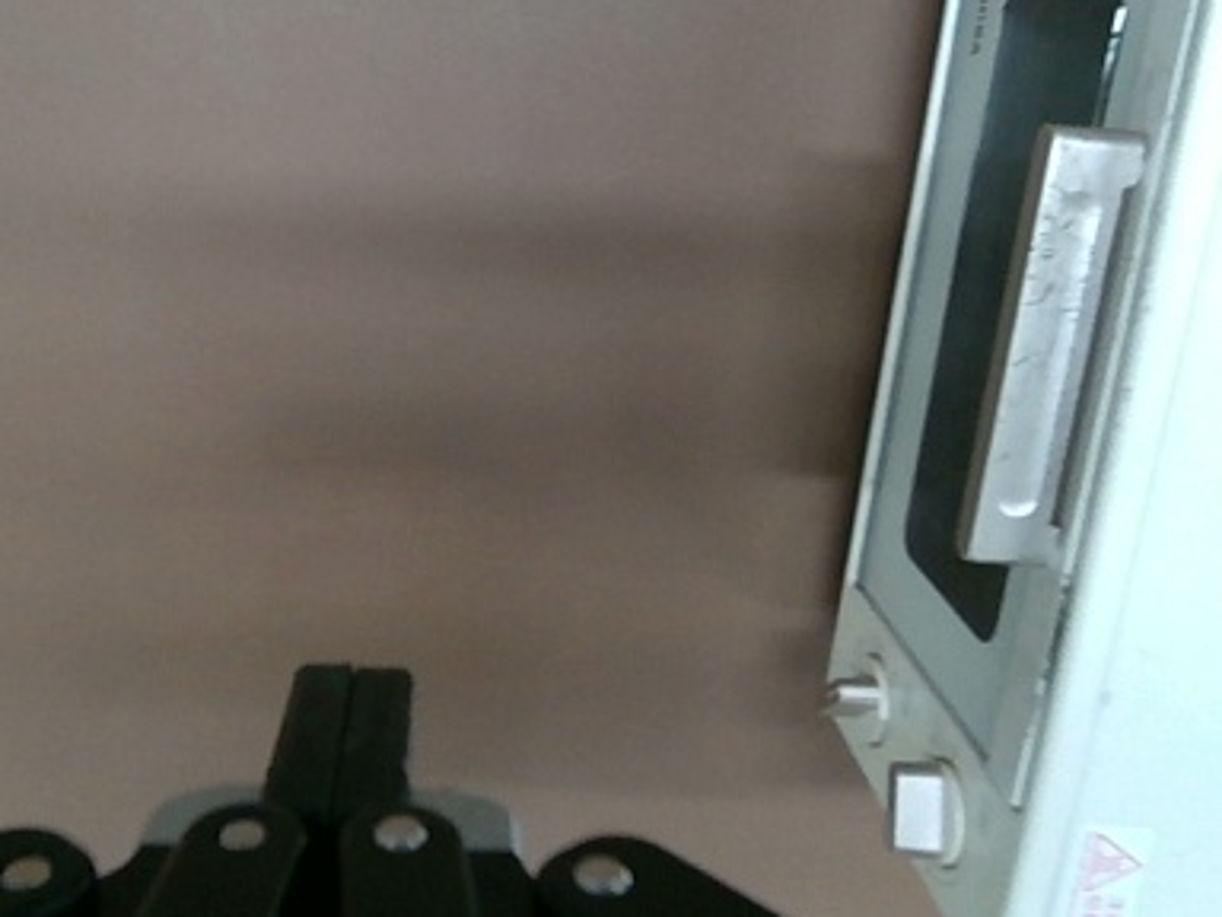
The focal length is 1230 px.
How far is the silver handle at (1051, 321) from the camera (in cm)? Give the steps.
Real size ≈ 13.4 cm
Endpoints: (996, 562), (1096, 128)
Size in the image = sqrt((1096 - 996)^2 + (562 - 128)^2) = 445 px
Distance from the camera = focal length * real size / size in the image = 1230 * 13.4 / 445 = 37.0 cm
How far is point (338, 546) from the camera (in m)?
0.58
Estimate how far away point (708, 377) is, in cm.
56.1
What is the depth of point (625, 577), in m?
0.58
